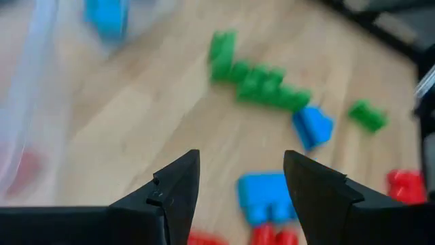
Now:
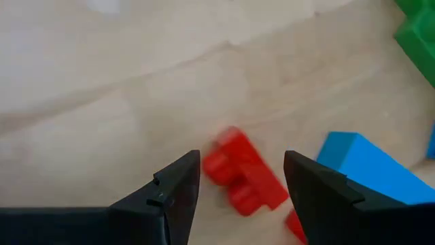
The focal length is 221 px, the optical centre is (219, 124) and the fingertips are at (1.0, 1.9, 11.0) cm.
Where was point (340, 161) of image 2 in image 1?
[252, 198]
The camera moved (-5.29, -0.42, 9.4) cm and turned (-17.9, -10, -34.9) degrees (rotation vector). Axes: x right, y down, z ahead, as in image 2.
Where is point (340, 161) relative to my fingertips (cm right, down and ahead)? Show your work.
Same point in image 1: (252, 198)
Lens distortion: small
Without the rotation = (252, 198) rotated by (17.9, 10, 34.9) degrees = (260, 148)
Parallax in x = 260 - 340 = -80 px
Pixels from centre = 260 - 219 = 41 px
Depth = (focal length * move right - pixels from centre * move ahead) / parallax = (221 * (-5.29) - 41 * 9.4) / (-80) = (-1169.09 - 385.4) / (-80) = -1554.49 / (-80) = 19.4 cm
Right of the camera = (x - centre x) * depth / focal length = (340 - 219) * 19.4 / 221 = 10.6 cm
Down from the camera = (y - centre y) * depth / focal length = (161 - 124) * 19.4 / 221 = 3.2 cm
From the fingertips = (right, down, depth) - fingertips = (10.6, 3.2, 19.4) - (1.0, 1.9, 11.0) = (9.6, 1.3, 8.4) cm
Would closing now pinch that exact spot? no
